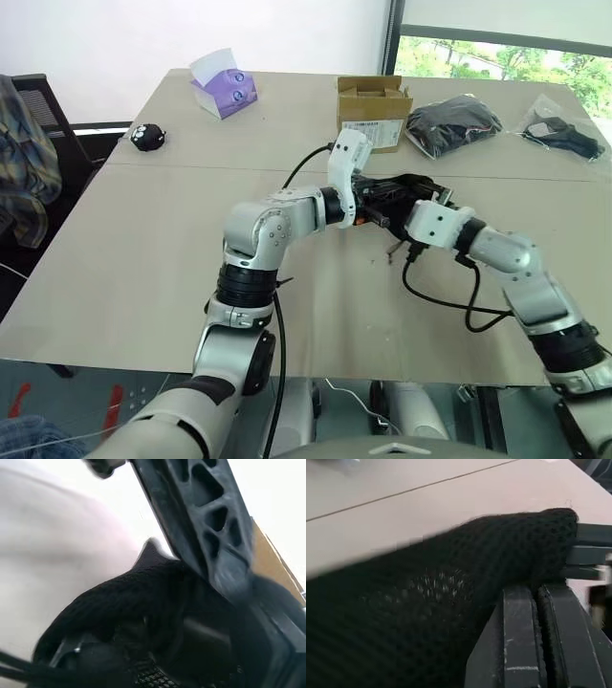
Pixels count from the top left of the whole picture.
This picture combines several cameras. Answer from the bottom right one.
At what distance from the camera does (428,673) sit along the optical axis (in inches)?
3.81

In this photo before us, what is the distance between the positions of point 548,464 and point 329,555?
1.336 ft

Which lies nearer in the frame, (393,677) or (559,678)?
(559,678)

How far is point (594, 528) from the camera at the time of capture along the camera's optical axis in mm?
118

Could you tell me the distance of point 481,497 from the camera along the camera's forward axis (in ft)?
1.176

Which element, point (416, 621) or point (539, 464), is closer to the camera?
point (416, 621)

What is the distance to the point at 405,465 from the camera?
0.334 metres

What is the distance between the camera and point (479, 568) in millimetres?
99

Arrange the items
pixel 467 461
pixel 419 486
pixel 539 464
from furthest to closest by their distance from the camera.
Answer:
pixel 539 464, pixel 467 461, pixel 419 486

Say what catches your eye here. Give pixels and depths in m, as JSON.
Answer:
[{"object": "black drawstring pouch", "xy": [387, 645], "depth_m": 0.102}]

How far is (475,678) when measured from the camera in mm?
62

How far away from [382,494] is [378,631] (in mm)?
209

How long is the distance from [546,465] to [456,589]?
47.2cm

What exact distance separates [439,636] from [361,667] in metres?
0.025

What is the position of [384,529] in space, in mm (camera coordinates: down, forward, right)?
(-35, 264, -58)

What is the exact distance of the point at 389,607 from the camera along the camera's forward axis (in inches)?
4.32

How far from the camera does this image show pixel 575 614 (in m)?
0.071

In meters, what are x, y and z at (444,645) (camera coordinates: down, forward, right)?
(0.022, 0.098, -0.004)
